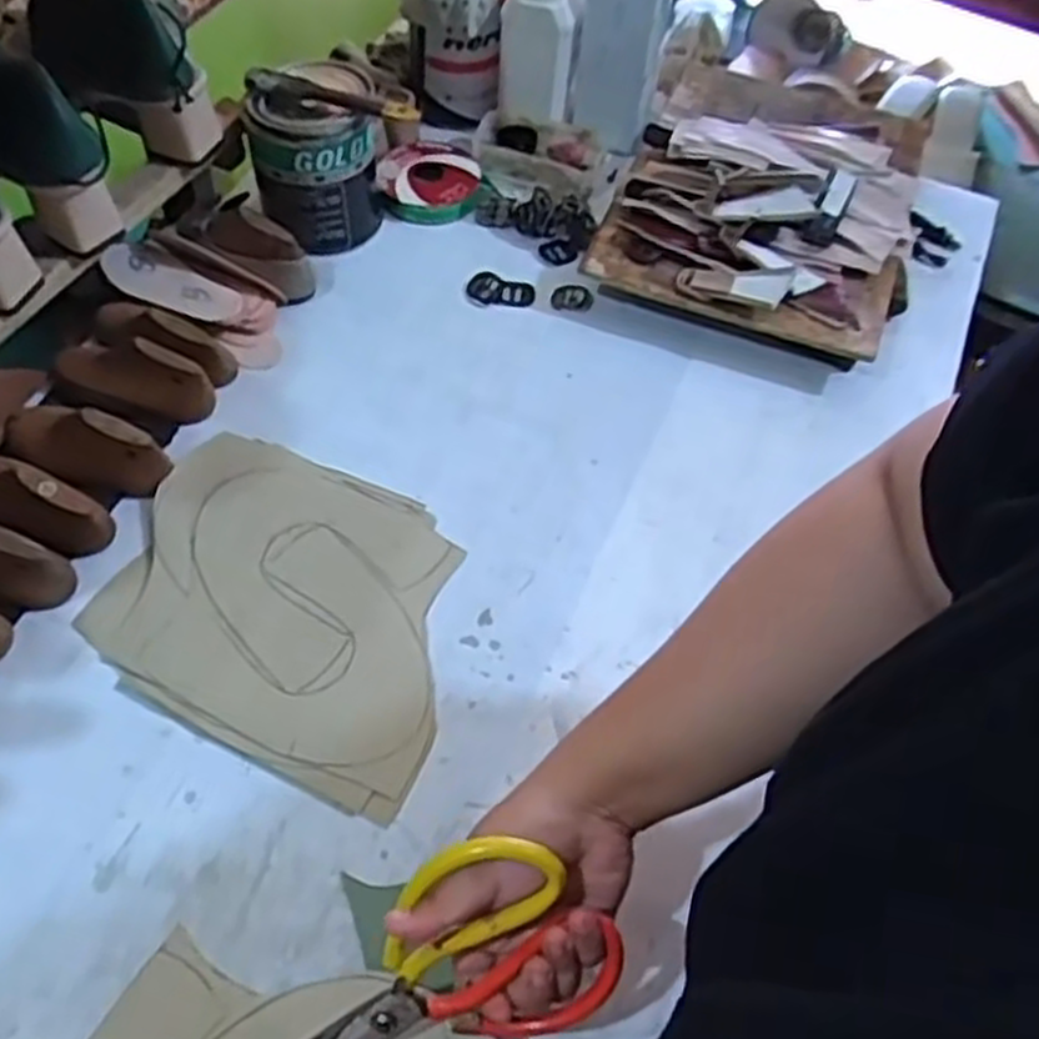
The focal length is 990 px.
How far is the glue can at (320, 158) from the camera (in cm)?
87.5
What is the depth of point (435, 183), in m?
0.94
